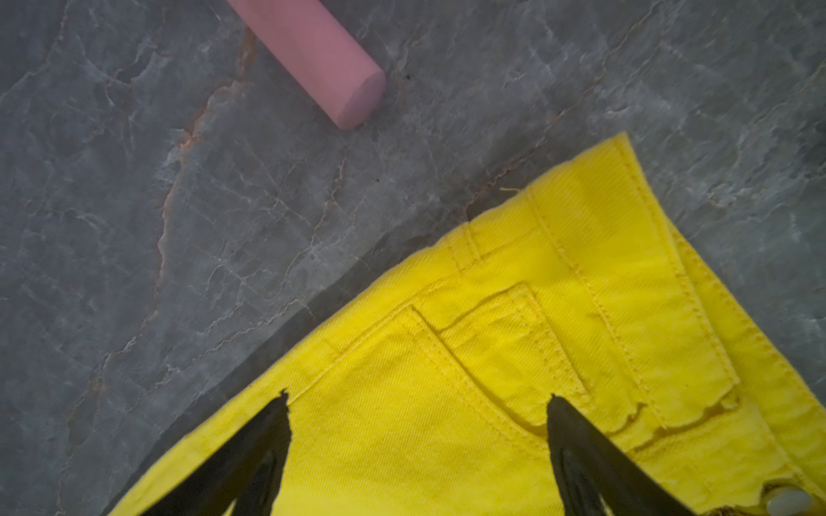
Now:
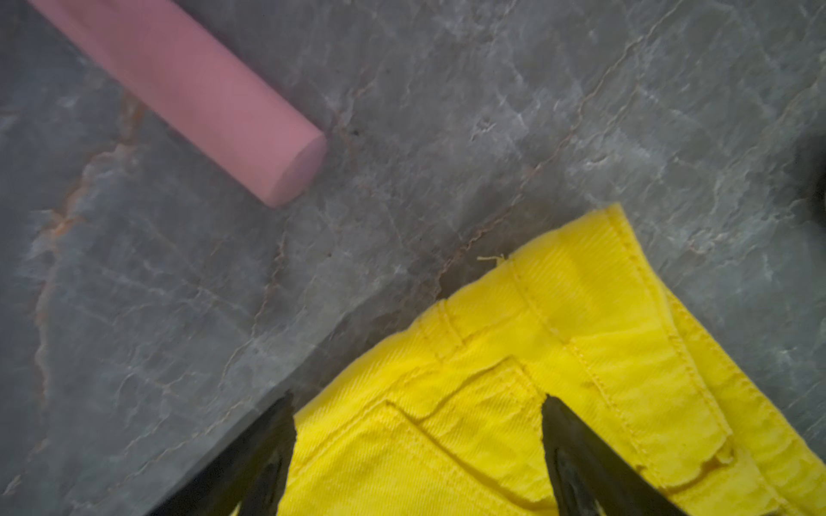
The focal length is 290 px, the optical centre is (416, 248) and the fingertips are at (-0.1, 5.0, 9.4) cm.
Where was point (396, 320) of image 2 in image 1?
[426, 242]
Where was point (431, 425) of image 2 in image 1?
[448, 335]
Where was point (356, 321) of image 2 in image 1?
[393, 240]
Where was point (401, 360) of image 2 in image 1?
[428, 266]
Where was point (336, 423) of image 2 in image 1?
[370, 320]
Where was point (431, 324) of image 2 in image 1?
[454, 237]
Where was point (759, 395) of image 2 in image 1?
[774, 352]
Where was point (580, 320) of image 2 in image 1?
[585, 241]
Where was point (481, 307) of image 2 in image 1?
[499, 223]
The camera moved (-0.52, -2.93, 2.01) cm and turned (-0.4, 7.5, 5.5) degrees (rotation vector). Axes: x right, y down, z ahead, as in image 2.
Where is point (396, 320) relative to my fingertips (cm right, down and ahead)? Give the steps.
Same point in image 1: (426, 242)
Lens distortion: small
Corrected for the turn = (426, 242) rotated by (0.4, -7.5, -5.5) degrees = (387, 241)
Shift in y = 241 - 320 = -79 px
Pixels from centre = 241 - 248 = -7 px
Depth = (focal length * move down - pixels from centre * move ahead) / shift = (290 * (-2.93) - (-7) * 2.01) / (-79) = (-849.7 - (-14.07)) / (-79) = -835.63 / (-79) = 10.6 cm
Right of the camera = (x - centre x) * depth / focal length = (396 - 416) * 10.6 / 290 = -0.7 cm
Down from the camera = (y - centre y) * depth / focal length = (320 - 248) * 10.6 / 290 = 2.6 cm
From the fingertips = (right, down, depth) - fingertips = (-0.7, 2.6, 10.6) - (-0.1, 5.0, 9.4) = (-0.6, -2.4, 1.2) cm
Between the fingers? no
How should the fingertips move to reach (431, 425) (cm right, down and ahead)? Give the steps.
Same point in image 1: (448, 335)
Lens distortion: small
Corrected for the turn = (448, 335) rotated by (0.4, -7.5, -5.5) degrees = (418, 331)
Shift in y = 331 - 425 = -94 px
Pixels from centre = 331 - 248 = 83 px
Depth = (focal length * move down - pixels from centre * move ahead) / shift = (290 * (-2.93) - 83 * 2.01) / (-94) = (-849.7 - 166.83) / (-94) = -1016.53 / (-94) = 10.8 cm
Right of the camera: about 0.6 cm
Down from the camera: about 6.1 cm
From the fingertips = (right, down, depth) - fingertips = (0.6, 6.1, 10.8) - (-0.1, 5.0, 9.4) = (0.7, 1.1, 1.4) cm
Between the fingers? maybe
